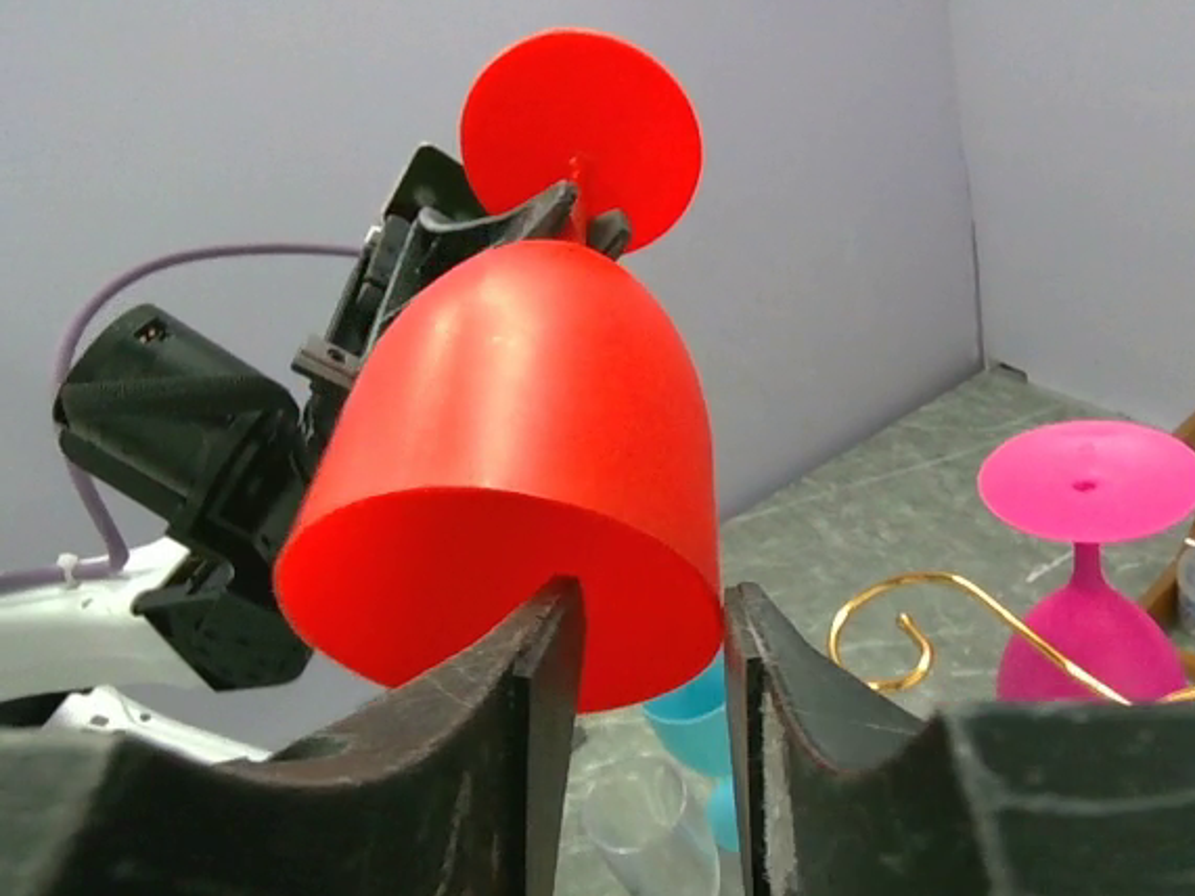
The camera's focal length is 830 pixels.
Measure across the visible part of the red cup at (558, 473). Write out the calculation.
True span ≈ 6.9 cm
Opposite edges: (329, 444), (712, 494)
Span in the image = √((712 − 329)² + (494 − 444)²) = 386 px
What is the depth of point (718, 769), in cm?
52.6
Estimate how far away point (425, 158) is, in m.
0.330
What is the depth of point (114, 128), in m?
0.539
